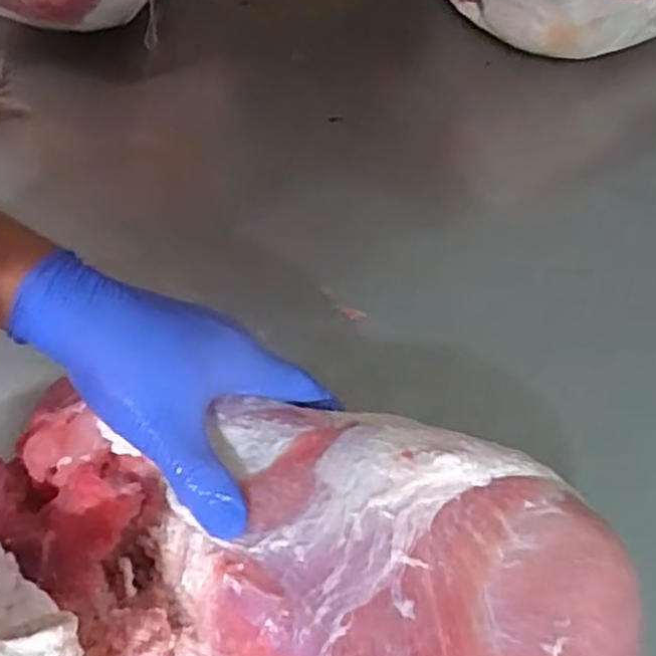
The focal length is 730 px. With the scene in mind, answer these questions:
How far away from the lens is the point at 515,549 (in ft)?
1.09

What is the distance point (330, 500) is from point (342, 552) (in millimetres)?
25

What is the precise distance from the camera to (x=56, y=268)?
35.1 centimetres

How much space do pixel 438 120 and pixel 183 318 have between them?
0.56 m

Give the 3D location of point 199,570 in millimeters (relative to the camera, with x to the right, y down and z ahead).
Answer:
(-58, 109, 335)

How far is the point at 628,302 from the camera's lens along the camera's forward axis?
3.206 ft

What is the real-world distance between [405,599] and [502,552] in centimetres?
4.9

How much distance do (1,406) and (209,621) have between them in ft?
1.06

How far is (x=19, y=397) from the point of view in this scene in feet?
1.89

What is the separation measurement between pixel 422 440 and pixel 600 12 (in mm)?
489

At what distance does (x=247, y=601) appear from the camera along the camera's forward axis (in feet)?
1.06

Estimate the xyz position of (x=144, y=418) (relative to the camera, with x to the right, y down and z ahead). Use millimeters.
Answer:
(-87, 43, 351)

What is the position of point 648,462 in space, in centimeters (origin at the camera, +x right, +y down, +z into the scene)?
(46.2, 19.3, 105.7)

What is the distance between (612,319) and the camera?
3.256 feet

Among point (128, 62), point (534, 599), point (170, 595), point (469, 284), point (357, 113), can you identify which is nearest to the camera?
point (534, 599)

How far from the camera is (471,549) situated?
334 mm

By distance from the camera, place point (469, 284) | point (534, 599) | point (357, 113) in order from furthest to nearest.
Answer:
point (469, 284) > point (357, 113) > point (534, 599)

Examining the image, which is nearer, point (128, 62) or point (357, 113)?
point (128, 62)

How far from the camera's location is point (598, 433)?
1.05 metres

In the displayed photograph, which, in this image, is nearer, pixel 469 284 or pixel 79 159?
pixel 79 159

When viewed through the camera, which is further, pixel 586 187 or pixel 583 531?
pixel 586 187

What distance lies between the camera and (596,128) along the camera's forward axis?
842mm

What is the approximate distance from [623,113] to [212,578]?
72.8 cm
